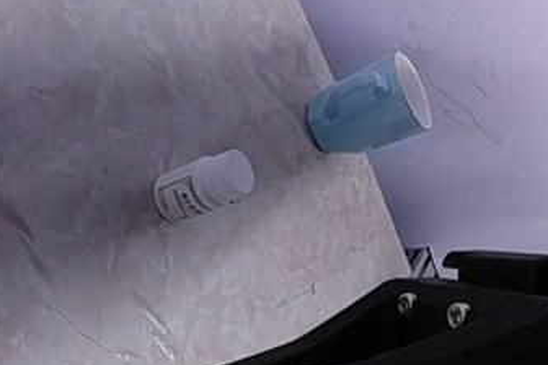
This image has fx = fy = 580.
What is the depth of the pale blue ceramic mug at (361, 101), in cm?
57.3
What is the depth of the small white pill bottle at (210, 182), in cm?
38.1
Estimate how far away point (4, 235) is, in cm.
27.4
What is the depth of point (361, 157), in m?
0.674
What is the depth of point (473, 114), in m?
0.687
